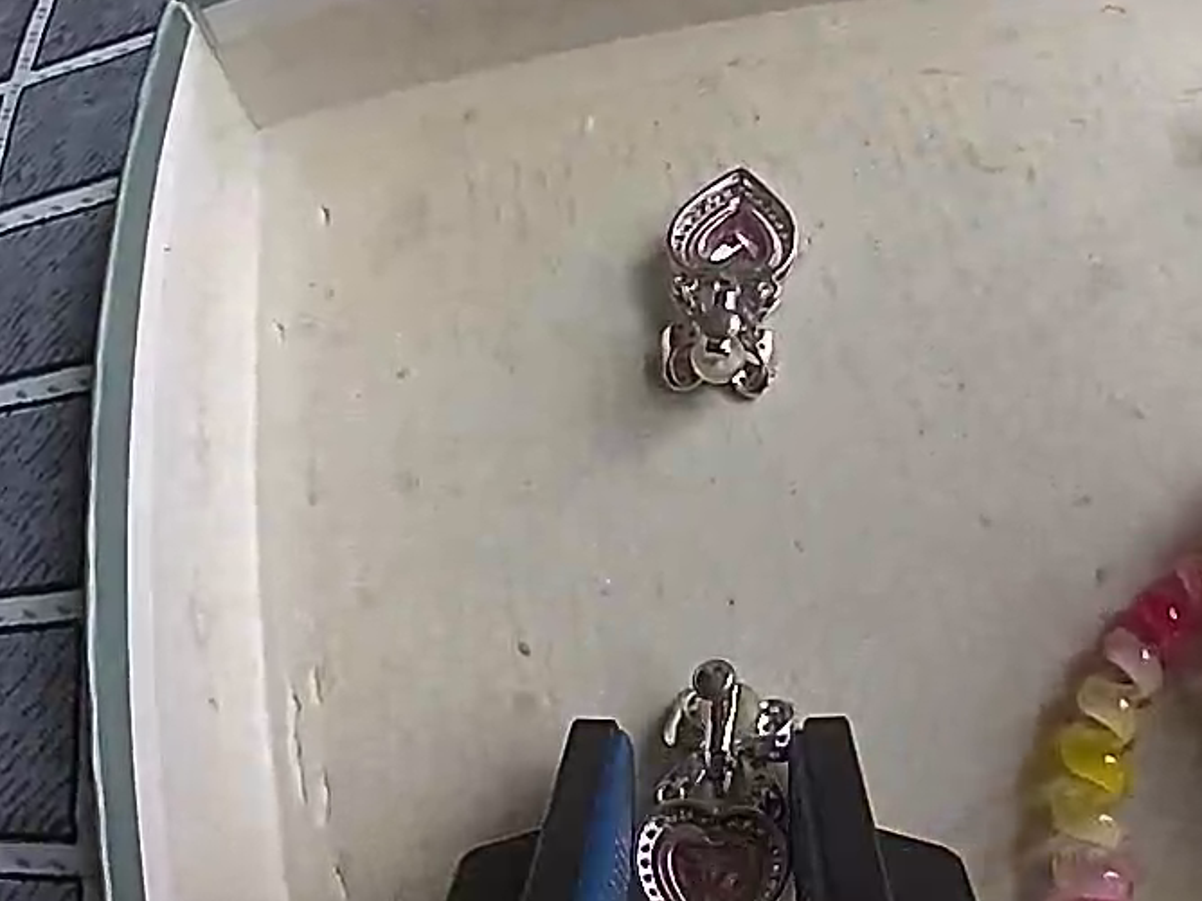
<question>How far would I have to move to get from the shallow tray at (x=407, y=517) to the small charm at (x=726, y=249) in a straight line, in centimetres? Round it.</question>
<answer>About 6 centimetres.</answer>
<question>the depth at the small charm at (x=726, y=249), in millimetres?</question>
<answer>About 151 millimetres.</answer>
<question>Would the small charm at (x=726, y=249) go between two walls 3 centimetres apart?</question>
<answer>Yes.</answer>
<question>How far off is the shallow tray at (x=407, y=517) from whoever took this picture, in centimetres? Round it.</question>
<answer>About 15 centimetres.</answer>
